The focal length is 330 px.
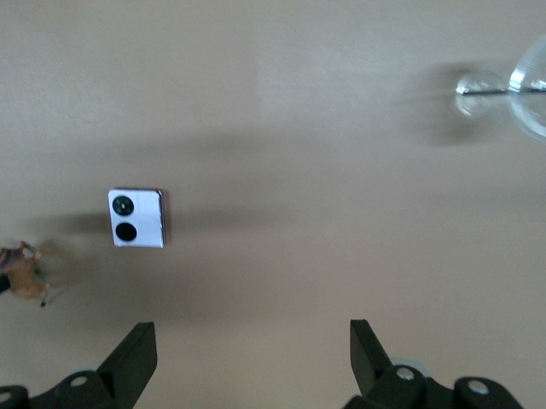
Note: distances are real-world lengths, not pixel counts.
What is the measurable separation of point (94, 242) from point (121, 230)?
63 mm

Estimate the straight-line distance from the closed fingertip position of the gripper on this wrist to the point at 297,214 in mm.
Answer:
322

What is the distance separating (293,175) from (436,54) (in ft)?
0.782

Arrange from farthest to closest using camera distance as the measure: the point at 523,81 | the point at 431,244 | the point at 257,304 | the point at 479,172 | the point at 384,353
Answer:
the point at 257,304
the point at 431,244
the point at 479,172
the point at 523,81
the point at 384,353

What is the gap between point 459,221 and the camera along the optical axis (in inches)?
18.52

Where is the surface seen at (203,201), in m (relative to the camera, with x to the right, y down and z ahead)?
(-0.104, -0.006, 0.482)

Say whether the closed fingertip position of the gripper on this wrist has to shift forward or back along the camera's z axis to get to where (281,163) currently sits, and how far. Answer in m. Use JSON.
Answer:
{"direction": "forward", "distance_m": 0.296}

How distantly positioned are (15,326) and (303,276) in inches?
19.77

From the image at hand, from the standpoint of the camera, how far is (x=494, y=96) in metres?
0.422

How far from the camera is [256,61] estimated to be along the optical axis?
42.5 cm

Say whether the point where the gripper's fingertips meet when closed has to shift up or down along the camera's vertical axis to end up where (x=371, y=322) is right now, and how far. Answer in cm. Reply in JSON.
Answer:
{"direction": "down", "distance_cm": 12.6}

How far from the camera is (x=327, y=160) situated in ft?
1.496

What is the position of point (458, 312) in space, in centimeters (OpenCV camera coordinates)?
(28.6, 16.6, 51.0)

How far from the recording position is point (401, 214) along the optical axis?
47.2 cm

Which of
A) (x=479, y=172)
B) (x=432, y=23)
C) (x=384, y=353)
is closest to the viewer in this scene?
(x=384, y=353)

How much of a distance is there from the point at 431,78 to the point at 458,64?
0.119 feet

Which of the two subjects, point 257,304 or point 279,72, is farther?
point 257,304

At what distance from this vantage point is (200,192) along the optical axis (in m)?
0.479

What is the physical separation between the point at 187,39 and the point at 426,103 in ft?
1.055

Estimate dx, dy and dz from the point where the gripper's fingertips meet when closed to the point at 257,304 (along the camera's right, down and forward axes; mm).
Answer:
(-18, 97, 360)

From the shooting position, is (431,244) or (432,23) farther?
(431,244)

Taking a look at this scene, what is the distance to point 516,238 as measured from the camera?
47.3 cm

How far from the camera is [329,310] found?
52.1 cm

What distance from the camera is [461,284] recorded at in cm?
49.7

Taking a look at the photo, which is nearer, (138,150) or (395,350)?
(138,150)

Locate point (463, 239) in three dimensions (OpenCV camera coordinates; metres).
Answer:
(0.275, 0.050, 0.478)

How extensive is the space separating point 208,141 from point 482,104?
14.40 inches
